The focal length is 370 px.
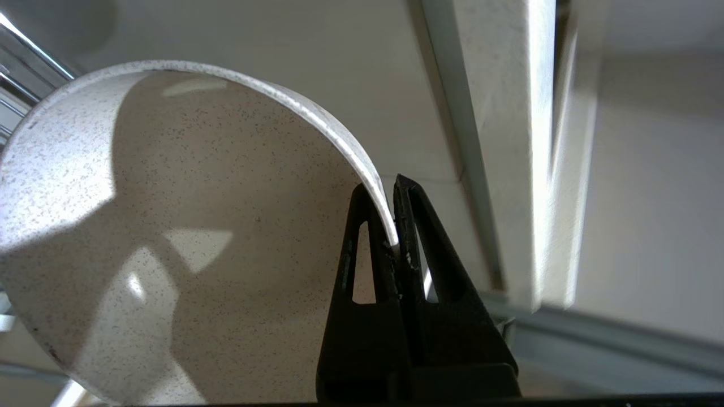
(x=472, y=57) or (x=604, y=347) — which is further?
(x=604, y=347)

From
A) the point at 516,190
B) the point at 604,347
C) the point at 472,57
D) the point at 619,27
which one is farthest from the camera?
the point at 619,27

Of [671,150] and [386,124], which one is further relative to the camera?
[671,150]

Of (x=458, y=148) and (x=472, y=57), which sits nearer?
(x=472, y=57)

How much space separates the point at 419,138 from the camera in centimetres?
33.0

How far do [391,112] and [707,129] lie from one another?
0.629 meters

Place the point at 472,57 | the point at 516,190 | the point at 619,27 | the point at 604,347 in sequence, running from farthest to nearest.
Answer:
the point at 619,27 > the point at 604,347 > the point at 516,190 > the point at 472,57

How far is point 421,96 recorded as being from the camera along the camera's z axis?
0.289 meters

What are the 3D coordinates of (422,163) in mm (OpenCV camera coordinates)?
(58, -44, 357)

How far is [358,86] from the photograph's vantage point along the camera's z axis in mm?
299

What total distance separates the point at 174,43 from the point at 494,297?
1.678ft

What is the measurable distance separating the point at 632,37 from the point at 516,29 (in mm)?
737

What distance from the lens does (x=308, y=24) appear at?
0.264 meters

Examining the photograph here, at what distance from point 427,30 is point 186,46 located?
21.3cm

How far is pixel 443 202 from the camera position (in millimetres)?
398

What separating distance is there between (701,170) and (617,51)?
1.044ft

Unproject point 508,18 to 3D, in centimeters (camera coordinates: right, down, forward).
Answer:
(7.7, -10.0, 19.3)

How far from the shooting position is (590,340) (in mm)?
534

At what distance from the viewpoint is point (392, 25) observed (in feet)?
0.800

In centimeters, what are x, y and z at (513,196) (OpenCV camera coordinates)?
(13.4, -1.0, 32.6)

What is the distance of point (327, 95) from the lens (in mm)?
320

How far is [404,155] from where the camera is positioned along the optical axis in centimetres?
35.6

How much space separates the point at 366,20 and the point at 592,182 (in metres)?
0.589
